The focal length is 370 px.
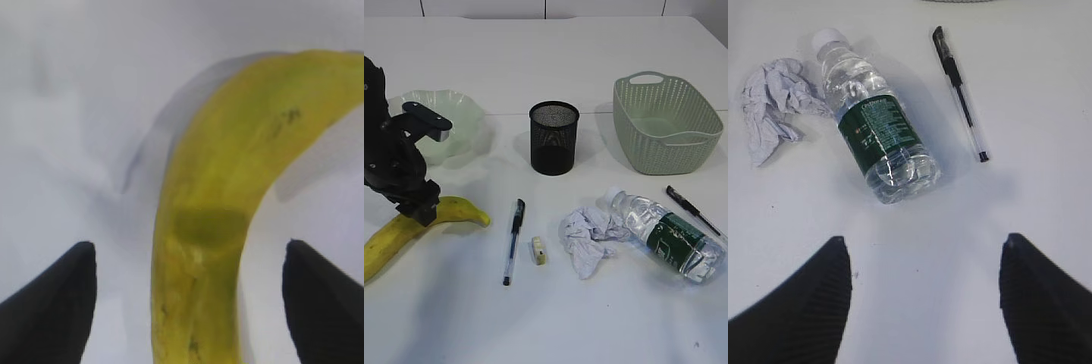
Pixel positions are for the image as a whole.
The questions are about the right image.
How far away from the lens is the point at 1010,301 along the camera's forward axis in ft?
0.352

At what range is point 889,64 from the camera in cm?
38.7

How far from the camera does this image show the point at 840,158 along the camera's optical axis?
37.4 cm

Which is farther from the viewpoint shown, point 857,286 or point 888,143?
point 857,286

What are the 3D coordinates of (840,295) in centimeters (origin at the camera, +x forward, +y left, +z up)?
(10.8, 1.9, -3.2)

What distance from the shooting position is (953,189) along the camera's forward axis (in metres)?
0.352

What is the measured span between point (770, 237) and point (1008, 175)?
0.773 feet

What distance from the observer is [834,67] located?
1.126 ft

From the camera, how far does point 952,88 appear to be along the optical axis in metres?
0.372

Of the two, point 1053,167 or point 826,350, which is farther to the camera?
point 1053,167

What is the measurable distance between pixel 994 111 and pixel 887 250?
0.169 m

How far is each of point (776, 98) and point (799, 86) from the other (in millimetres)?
26

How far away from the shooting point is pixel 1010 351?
31.8cm

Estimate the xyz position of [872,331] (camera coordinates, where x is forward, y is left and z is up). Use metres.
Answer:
(0.337, 0.033, -0.132)

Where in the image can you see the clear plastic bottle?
[876,121]

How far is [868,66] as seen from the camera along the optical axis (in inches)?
13.46

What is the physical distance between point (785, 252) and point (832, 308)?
28.1 cm
